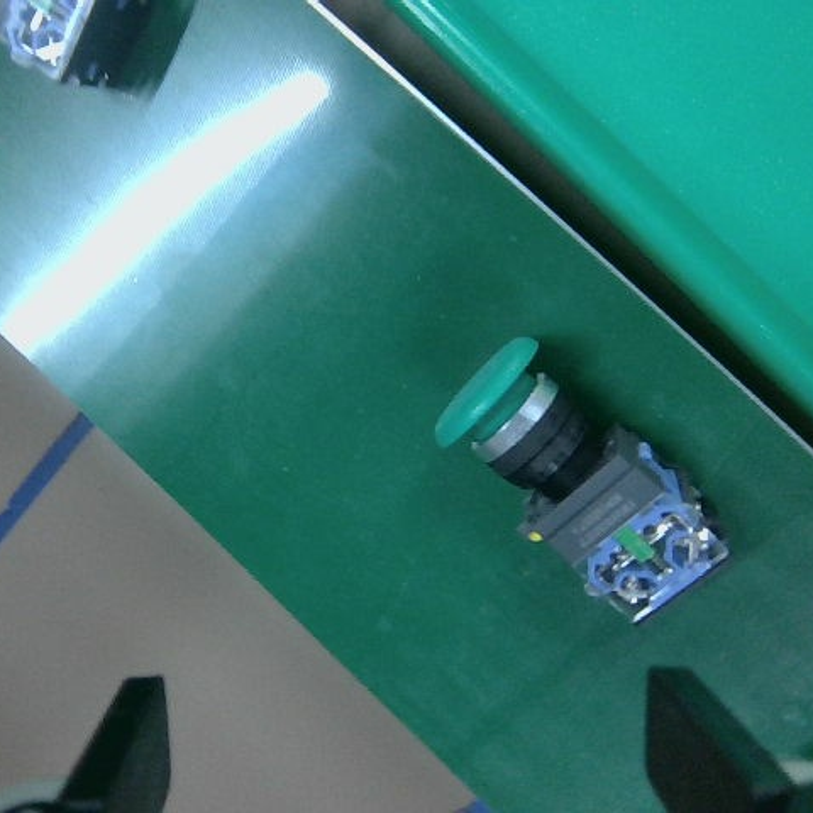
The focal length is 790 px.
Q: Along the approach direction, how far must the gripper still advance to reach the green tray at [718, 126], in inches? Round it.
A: Approx. 5 in
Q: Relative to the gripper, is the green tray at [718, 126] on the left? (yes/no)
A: No
